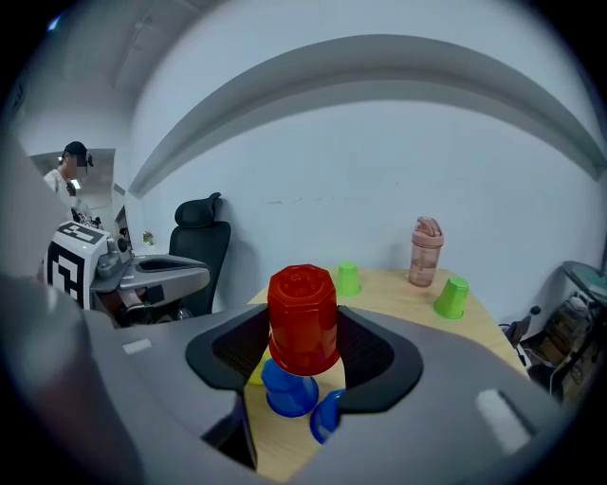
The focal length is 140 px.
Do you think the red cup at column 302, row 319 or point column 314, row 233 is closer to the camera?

The red cup at column 302, row 319

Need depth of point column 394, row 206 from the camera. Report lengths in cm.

About 42.1 centimeters

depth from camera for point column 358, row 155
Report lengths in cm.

About 42.2 centimeters

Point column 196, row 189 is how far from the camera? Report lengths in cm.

About 74.0 centimeters

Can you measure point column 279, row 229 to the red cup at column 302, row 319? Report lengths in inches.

About 20.6 inches

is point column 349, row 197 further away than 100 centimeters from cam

No

